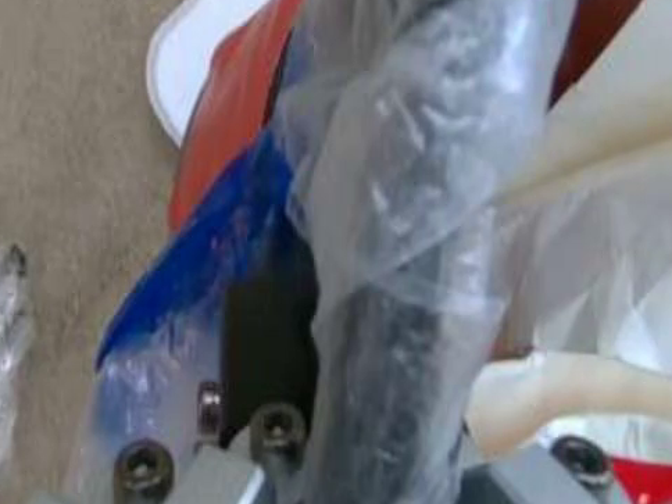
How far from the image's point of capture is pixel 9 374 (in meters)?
0.37

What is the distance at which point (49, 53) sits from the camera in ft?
1.39

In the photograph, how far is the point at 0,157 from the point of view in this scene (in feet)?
1.33

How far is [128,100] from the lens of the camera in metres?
0.45

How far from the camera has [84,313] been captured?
1.397 ft

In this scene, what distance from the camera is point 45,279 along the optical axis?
1.359ft

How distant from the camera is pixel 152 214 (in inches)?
17.88

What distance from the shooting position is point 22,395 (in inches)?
15.91
